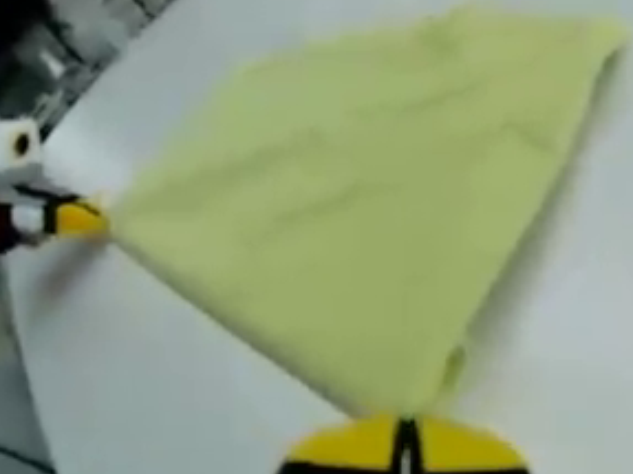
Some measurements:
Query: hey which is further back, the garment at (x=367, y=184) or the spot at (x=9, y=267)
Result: the spot at (x=9, y=267)
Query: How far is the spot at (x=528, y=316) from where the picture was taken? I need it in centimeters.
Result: about 13.1 cm
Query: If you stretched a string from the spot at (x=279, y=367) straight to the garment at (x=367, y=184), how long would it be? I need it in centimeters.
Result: about 8.7 cm
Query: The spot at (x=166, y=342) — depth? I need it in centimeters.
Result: about 24.2 cm
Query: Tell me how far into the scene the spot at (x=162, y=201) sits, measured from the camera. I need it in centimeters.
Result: about 35.2 cm
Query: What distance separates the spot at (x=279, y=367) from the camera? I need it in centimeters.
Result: about 18.3 cm
